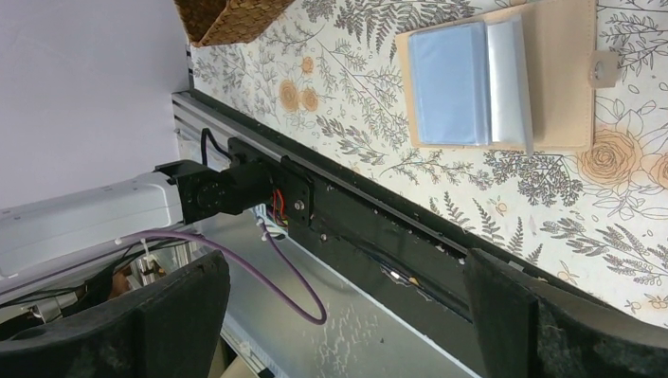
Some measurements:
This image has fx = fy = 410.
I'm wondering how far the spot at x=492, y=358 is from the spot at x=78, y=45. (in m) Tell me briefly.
I get 0.737 m.
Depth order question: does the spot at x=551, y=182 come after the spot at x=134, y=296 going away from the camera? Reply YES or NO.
YES
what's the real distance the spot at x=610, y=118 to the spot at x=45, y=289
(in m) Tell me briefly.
About 0.879 m, straight-line.
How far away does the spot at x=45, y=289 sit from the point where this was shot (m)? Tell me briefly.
Looks like 0.741 m.
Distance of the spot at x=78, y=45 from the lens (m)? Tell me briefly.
About 0.645 m from the camera.
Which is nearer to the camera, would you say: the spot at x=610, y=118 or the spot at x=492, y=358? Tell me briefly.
The spot at x=492, y=358, by the look of it.
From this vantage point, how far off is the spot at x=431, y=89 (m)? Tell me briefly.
Roughly 0.351 m.
